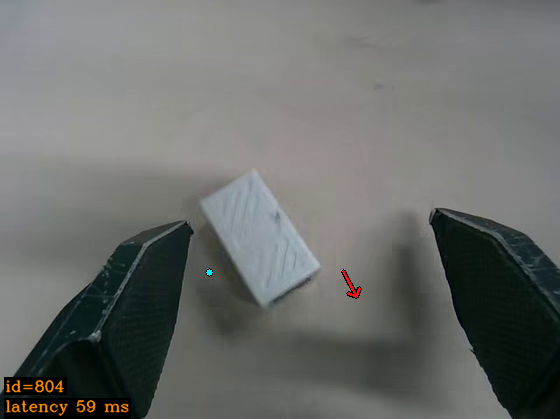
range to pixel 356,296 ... 10 centimetres
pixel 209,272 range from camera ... 10 centimetres
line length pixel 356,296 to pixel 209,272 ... 4 centimetres
